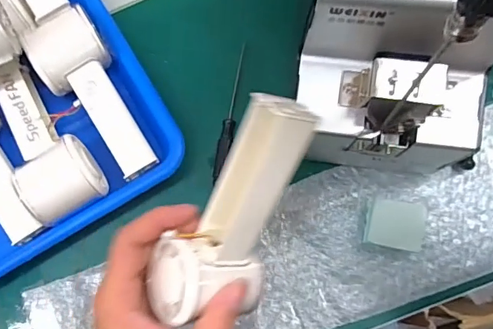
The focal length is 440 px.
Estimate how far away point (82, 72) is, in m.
0.35
